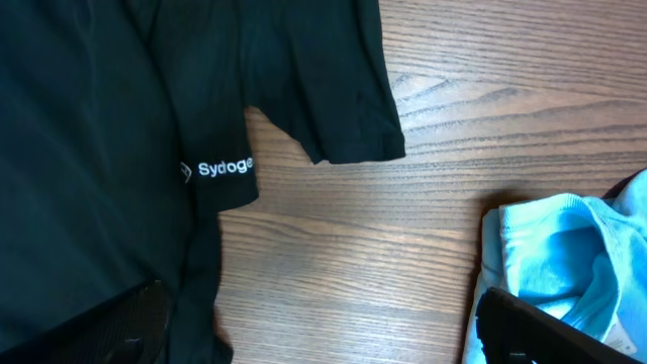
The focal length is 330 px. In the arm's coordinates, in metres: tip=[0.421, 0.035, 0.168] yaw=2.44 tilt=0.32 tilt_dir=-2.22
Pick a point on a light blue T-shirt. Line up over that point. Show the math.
Light blue T-shirt: at (564, 241)
Spot straight below the gripper: (326, 195)
Gap right in the image: about 0.185 m
Gap up in the image: about -0.030 m
Image right, in the arm's axes = (cos(yaw), sin(yaw)) = (cos(2.44), sin(2.44)) = (-0.764, 0.645)
Image up, in the arm's axes = (-sin(yaw), cos(yaw)) = (-0.645, -0.764)
Move = gap right * image right + gap up * image up = 0.185 * (-0.764, 0.645) + (-0.030) * (-0.645, -0.764) = (-0.122, 0.142) m
New position = tip + move = (0.421, 0.035) + (-0.122, 0.142) = (0.299, 0.177) m
Distance to move = sqrt((-0.122)^2 + 0.142^2) = 0.187 m
Already lined up (within 0.02 m)? 0.187 >= 0.02, so no
